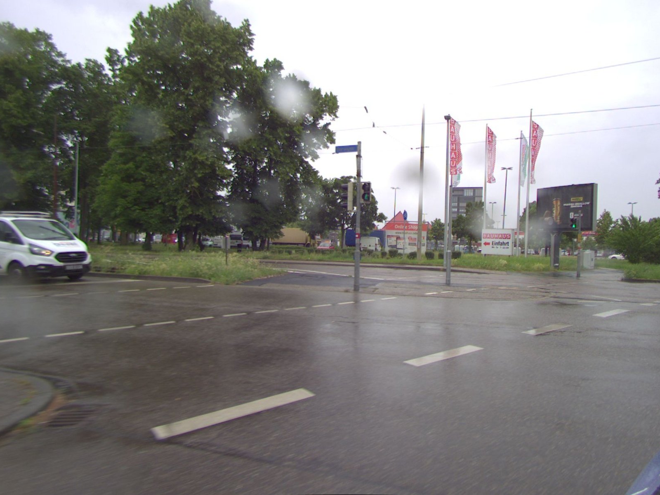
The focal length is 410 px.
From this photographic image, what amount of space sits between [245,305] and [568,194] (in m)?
23.9

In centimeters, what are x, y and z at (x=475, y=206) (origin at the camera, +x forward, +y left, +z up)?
(5670, -2054, 549)

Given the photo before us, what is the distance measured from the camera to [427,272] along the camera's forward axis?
20.0 metres

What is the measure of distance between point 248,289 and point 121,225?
2878cm

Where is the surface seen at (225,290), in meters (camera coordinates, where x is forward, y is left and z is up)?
(11.66, 2.93, -1.16)

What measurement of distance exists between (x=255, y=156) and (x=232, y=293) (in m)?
27.6

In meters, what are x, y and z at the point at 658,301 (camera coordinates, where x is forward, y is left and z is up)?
(10.61, -8.83, -1.40)

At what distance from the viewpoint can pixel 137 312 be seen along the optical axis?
8.33 metres

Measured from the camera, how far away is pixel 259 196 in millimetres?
40931

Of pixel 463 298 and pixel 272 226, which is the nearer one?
pixel 463 298

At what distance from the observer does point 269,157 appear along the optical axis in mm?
43297

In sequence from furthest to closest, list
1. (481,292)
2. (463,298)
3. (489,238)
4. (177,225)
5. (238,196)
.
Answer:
(238,196)
(177,225)
(489,238)
(481,292)
(463,298)

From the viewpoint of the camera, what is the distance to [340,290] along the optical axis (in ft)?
38.6

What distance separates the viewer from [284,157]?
3888cm

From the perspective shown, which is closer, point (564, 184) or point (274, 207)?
point (564, 184)

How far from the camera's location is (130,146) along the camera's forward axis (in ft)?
130

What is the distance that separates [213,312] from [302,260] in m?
18.8

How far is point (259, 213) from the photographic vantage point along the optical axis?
4021cm

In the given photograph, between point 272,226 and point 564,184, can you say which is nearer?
point 564,184

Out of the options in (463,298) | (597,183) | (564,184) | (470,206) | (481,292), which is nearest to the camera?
(463,298)

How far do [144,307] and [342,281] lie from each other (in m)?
6.84

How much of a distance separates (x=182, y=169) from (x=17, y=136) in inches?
1114

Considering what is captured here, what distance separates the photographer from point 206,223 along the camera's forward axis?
1492 inches
